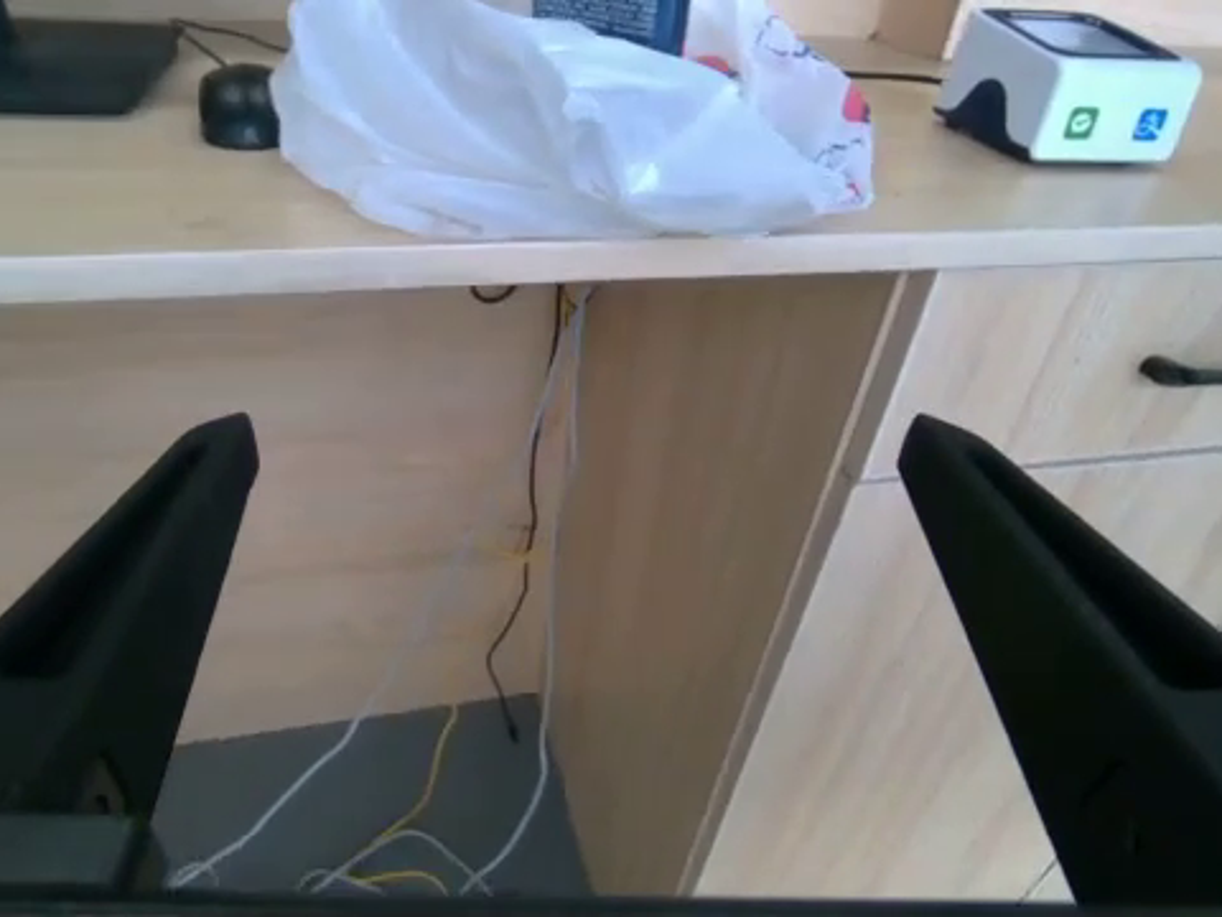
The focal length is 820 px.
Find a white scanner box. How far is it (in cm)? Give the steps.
Position in the image: (1065, 90)
Edges: (959, 49), (1180, 134)
Size in the image = sqrt((1180 - 959)^2 + (134 - 49)^2) = 237 px
Actual size ≈ 13.9 cm
Depth = focal length * actual size / size in the image = 820 * 13.9 / 237 = 48.1 cm
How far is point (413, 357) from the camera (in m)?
0.89
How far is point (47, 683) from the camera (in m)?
0.08
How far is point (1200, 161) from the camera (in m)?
0.52
